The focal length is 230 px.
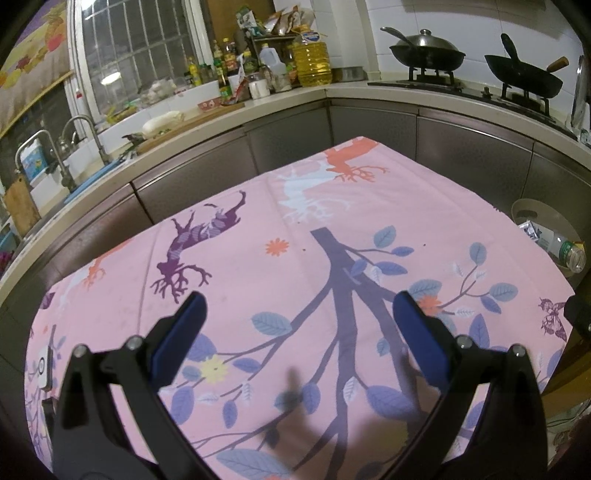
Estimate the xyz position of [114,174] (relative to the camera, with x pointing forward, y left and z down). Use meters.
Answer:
(0.458, 0.505, -0.167)

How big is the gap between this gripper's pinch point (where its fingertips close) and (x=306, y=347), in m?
0.100

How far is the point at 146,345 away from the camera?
0.212 feet

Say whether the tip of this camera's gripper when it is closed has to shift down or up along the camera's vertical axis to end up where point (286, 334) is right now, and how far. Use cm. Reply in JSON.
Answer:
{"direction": "down", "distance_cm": 6.4}

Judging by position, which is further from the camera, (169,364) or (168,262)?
(168,262)

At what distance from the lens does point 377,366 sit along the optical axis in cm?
17.2

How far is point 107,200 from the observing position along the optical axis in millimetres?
464

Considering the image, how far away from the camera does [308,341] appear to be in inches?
8.04

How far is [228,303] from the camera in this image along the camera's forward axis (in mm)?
252

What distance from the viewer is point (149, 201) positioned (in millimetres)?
547

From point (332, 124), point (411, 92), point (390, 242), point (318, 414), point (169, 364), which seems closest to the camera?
point (169, 364)

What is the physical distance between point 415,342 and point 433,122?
68.8 cm

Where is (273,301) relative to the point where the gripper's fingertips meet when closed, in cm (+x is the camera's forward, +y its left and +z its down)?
(11.4, 2.7, 3.9)

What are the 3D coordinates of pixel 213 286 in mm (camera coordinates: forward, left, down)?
(275, 110, 66)

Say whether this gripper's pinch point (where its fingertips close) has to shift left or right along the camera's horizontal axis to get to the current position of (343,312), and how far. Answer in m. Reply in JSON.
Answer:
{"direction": "right", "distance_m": 0.046}

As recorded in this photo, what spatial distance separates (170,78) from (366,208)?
121.7 centimetres

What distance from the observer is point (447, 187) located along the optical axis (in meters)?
0.323

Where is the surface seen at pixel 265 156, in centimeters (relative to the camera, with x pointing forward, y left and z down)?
(74.8, 11.2, -27.2)

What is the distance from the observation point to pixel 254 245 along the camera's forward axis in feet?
1.032

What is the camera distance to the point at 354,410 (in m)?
0.147

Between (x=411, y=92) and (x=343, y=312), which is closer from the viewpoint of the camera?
(x=343, y=312)

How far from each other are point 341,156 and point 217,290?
377mm

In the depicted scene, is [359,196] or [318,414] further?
[359,196]

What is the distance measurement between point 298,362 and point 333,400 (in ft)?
0.163

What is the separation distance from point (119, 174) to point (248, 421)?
629 millimetres

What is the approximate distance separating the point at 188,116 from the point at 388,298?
111.5 centimetres

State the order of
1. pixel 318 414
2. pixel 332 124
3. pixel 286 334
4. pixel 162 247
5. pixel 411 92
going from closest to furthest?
pixel 318 414, pixel 286 334, pixel 162 247, pixel 411 92, pixel 332 124
